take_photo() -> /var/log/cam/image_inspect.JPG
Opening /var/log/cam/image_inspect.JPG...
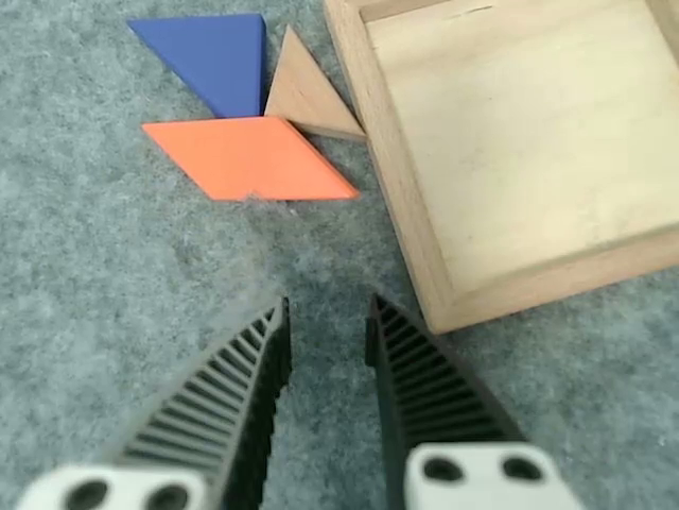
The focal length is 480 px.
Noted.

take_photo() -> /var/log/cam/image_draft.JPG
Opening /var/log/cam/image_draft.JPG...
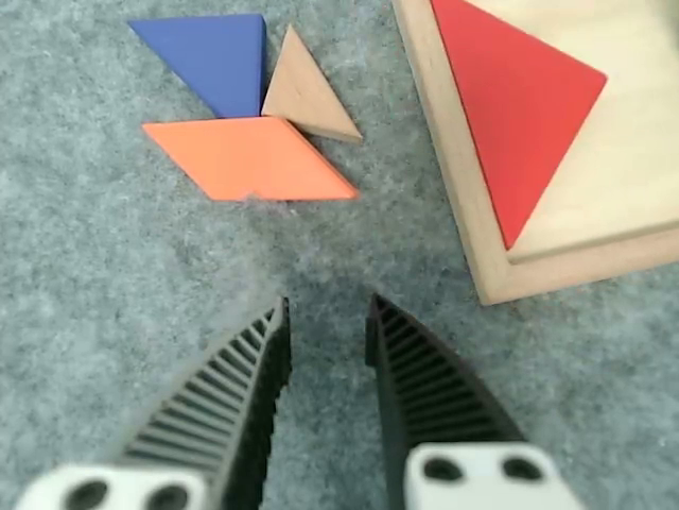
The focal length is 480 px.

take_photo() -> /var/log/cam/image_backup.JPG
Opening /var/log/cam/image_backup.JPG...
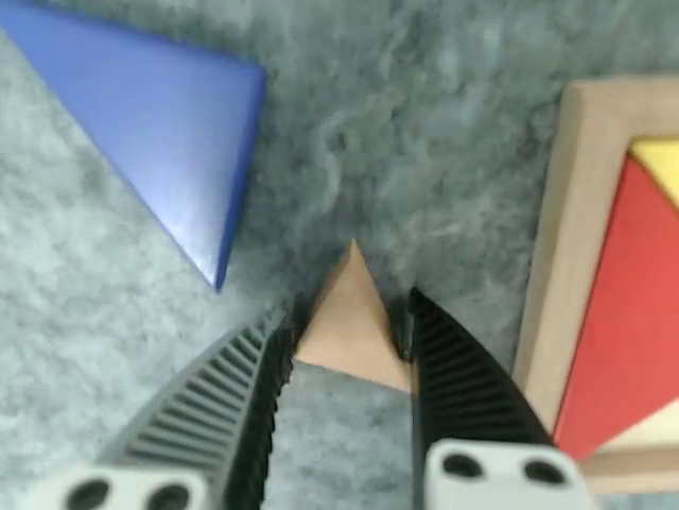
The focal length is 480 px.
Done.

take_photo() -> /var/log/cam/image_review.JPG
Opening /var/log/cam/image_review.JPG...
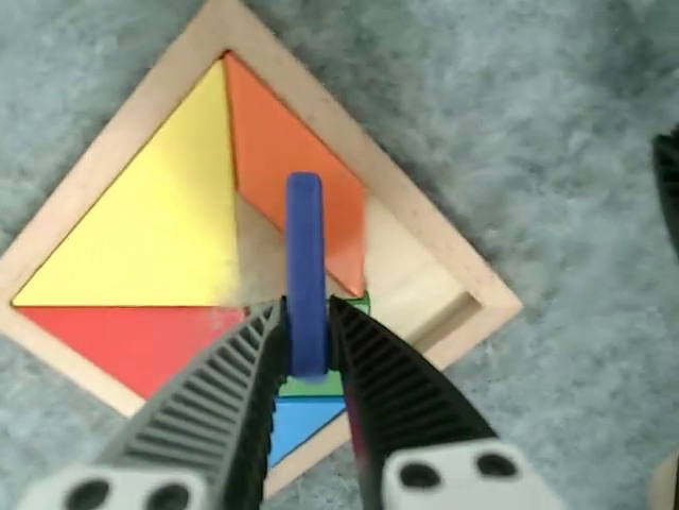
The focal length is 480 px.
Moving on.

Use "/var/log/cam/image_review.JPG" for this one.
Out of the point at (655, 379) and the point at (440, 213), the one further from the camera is the point at (655, 379).
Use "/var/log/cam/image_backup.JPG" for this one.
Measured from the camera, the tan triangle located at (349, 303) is 103mm away.
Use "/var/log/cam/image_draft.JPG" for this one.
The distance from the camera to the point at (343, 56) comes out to 161mm.
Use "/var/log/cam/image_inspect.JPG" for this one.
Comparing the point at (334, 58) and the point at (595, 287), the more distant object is the point at (334, 58).
